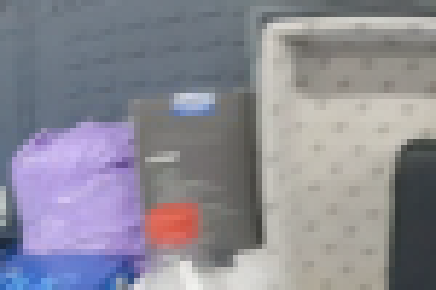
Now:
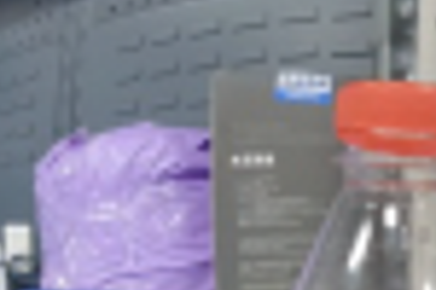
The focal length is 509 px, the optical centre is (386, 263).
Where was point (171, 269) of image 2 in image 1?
[114, 233]
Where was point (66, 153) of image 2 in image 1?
[34, 151]
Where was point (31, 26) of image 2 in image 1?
out of view
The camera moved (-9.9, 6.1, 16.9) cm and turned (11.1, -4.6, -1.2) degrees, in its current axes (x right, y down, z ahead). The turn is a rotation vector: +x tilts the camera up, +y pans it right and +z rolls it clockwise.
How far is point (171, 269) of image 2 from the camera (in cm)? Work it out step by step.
In image 1: (114, 233)
Lens distortion: too large to triangulate
Estimated depth: about 41.0 cm
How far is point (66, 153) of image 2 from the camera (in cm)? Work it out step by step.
In image 1: (34, 151)
Lens distortion: too large to triangulate
Estimated depth: about 41.0 cm
